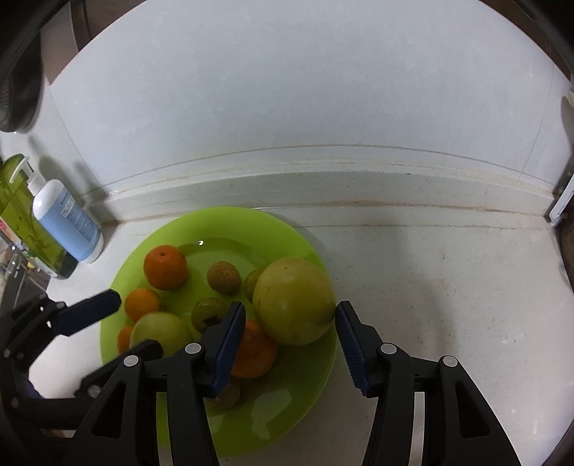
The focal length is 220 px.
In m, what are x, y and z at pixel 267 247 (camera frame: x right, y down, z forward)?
(-0.020, 0.001, 0.190)

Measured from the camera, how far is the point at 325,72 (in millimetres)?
132

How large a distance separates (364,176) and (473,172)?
0.139 m

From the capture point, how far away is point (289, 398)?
4.58 inches

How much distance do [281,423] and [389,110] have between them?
250mm

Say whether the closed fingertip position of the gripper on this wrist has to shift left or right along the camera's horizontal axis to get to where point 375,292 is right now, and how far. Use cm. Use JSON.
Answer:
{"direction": "right", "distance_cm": 6.9}

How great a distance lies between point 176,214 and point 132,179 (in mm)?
79

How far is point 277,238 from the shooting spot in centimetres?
18.9

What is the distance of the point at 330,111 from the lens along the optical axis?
161 millimetres

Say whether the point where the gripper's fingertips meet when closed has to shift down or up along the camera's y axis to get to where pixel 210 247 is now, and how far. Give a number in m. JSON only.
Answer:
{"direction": "up", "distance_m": 0.035}

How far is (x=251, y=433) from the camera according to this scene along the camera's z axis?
0.103 meters

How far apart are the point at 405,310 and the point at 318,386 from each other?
0.093 metres

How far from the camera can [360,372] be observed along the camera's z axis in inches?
2.89

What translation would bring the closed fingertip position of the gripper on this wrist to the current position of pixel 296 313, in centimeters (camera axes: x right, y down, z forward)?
(0.2, -0.2, -2.0)

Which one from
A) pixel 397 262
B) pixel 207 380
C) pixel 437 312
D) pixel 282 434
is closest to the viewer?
pixel 207 380

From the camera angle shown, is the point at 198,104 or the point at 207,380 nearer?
the point at 207,380

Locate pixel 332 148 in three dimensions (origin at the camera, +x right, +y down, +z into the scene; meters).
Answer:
(0.040, -0.092, 0.192)

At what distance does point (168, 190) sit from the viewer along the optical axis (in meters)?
0.221

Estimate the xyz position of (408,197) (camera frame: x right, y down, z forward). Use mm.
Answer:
(129, -53, 211)

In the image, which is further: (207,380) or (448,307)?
(448,307)

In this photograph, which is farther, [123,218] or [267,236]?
[123,218]

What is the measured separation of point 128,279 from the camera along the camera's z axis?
18.2cm

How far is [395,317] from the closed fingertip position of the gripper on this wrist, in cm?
8.9

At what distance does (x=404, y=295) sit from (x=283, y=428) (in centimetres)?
13.7

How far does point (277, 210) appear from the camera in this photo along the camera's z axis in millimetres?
234

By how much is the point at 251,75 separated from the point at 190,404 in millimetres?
204

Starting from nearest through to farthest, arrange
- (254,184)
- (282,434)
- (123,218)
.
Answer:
(282,434), (254,184), (123,218)
